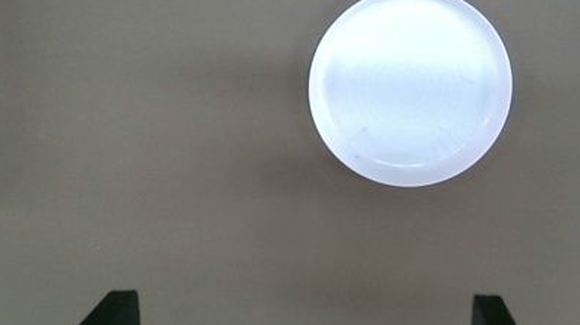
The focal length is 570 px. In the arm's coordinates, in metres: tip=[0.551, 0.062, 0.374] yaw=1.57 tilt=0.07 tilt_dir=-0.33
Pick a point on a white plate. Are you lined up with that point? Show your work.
White plate: pixel (412, 69)
Spot straight below the gripper: (343, 93)
Gap right in the image ≈ 0.065 m
Gap up in the image ≈ 0.021 m
Image right, in the arm's axes = (cos(yaw), sin(yaw)) = (cos(1.57), sin(1.57)) = (0.001, 1.000)
Image up, in the arm's axes = (-sin(yaw), cos(yaw)) = (-1.000, 0.001)
Move = gap right × image right + gap up × image up = 0.065 × (0.001, 1.000) + 0.021 × (-1.000, 0.001) = (-0.021, 0.065) m
Target = tip + move = (0.551, 0.062) + (-0.021, 0.065) = (0.530, 0.127) m
Distance to move = √((-0.021)² + 0.065²) = 0.068 m
Lined up (within 0.02 m)? 0.068 ≥ 0.02, so no
